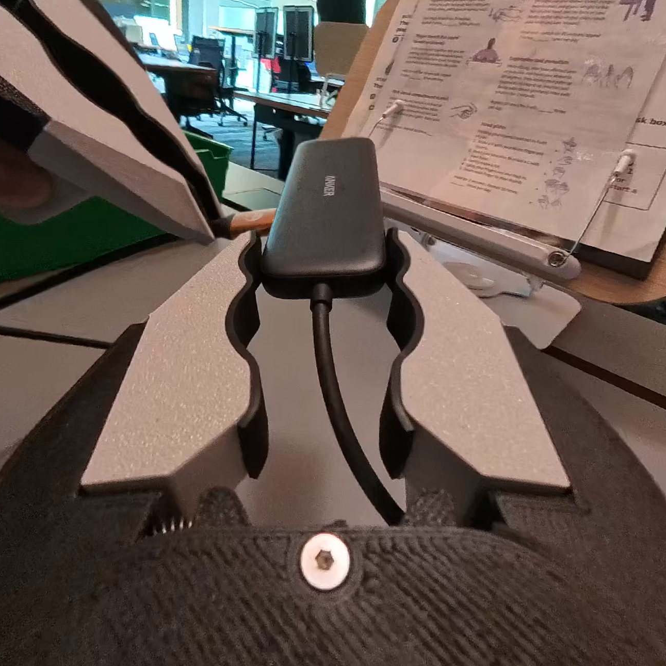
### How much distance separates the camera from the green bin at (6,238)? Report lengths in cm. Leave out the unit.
31.6

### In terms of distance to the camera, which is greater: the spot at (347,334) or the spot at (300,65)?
spot at (300,65)

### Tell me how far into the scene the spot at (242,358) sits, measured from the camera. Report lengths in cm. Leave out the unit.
8.4

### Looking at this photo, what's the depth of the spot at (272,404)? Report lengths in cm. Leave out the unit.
28.4

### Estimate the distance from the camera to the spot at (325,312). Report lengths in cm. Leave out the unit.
11.6

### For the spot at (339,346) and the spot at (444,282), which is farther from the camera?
spot at (339,346)

